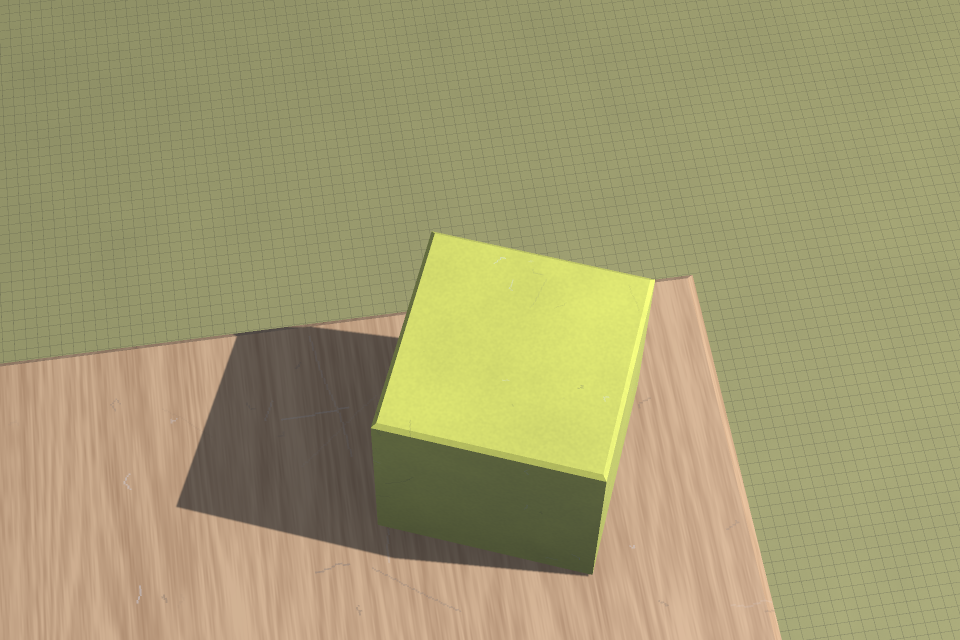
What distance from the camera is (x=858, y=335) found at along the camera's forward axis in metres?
1.467

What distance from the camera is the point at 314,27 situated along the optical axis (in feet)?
5.256

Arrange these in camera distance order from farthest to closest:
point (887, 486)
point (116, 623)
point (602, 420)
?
point (887, 486)
point (116, 623)
point (602, 420)

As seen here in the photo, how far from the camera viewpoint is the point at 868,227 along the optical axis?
4.967ft

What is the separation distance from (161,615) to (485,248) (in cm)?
11.4

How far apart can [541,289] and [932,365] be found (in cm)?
104.3

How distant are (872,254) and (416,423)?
1104mm

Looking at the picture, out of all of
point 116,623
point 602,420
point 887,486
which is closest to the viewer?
point 602,420

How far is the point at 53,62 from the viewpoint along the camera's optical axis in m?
1.582

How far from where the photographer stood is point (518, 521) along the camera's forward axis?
0.466 meters

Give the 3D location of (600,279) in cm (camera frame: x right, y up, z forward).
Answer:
(2.7, 0.9, 46.2)

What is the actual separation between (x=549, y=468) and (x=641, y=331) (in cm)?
4.0

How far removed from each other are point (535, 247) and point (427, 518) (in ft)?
3.383

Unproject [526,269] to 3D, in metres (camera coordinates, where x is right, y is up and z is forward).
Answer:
(0.011, 0.011, 0.463)

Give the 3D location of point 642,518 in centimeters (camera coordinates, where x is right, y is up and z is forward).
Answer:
(3.9, -4.8, 49.0)

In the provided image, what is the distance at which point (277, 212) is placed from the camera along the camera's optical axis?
151.4 cm

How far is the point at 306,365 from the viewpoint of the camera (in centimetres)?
51.0

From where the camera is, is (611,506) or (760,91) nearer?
(611,506)

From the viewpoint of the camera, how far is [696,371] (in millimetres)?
510

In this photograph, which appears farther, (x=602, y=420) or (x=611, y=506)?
(x=611, y=506)

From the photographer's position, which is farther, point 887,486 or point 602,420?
point 887,486

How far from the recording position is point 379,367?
20.07 inches

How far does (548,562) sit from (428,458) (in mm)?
50
